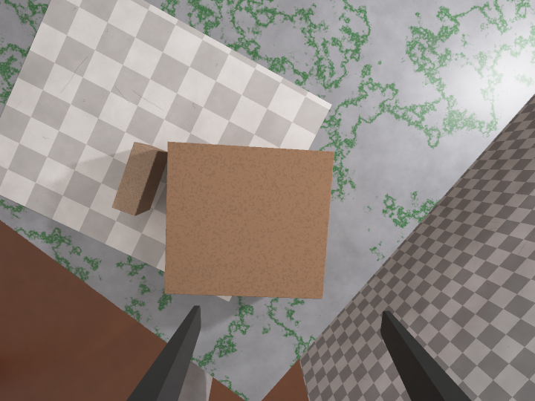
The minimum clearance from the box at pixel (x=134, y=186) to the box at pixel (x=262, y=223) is 2.2 centimetres.
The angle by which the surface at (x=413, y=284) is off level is 90 degrees.
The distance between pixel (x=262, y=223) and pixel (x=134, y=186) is 16.7 centimetres.
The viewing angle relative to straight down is 7 degrees.
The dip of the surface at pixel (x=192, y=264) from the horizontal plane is 0 degrees.
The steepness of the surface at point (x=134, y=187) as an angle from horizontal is 0 degrees.
